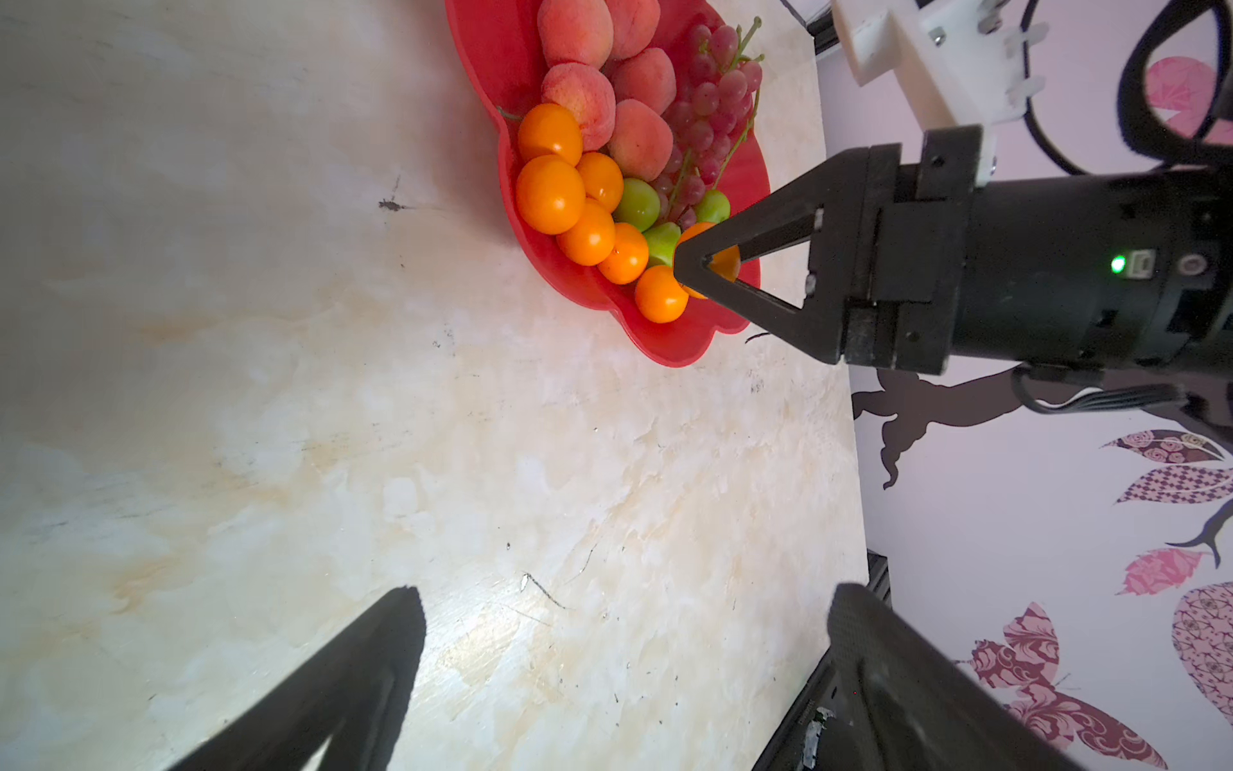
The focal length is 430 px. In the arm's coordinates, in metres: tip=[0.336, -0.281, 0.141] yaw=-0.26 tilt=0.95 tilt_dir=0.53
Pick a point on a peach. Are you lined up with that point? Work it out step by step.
Peach: pixel (575, 87)
Spot straight below the gripper: (405, 529)
Offset right in the image: about 0.052 m
Offset up in the image: about 0.200 m
Image right, in the arm's axes = (cos(yaw), sin(yaw)) = (cos(-0.26), sin(-0.26)) = (0.966, -0.257)
Image up, in the arm's axes = (-sin(yaw), cos(yaw)) = (0.257, 0.966)
Move = offset right * image right + offset up * image up = 0.052 * (0.966, -0.257) + 0.200 * (0.257, 0.966) = (0.102, 0.180) m
New position = tip + move = (0.336, -0.281) + (0.102, 0.180) = (0.438, -0.101) m
Length of the move = sqrt(0.102^2 + 0.180^2) = 0.207 m
Lined up (within 0.02 m)? 0.207 >= 0.02, so no
